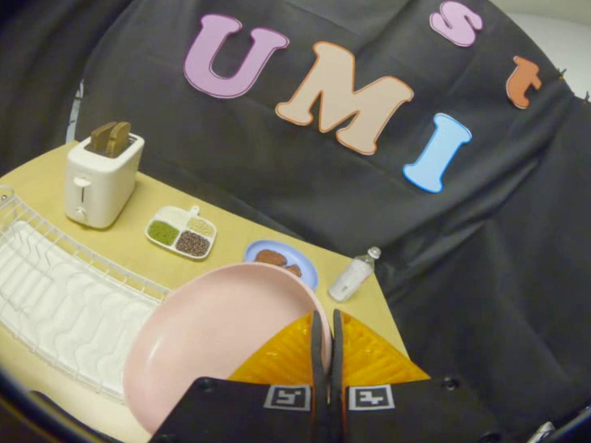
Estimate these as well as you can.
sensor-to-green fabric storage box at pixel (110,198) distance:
no green fabric storage box in this image
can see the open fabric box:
no
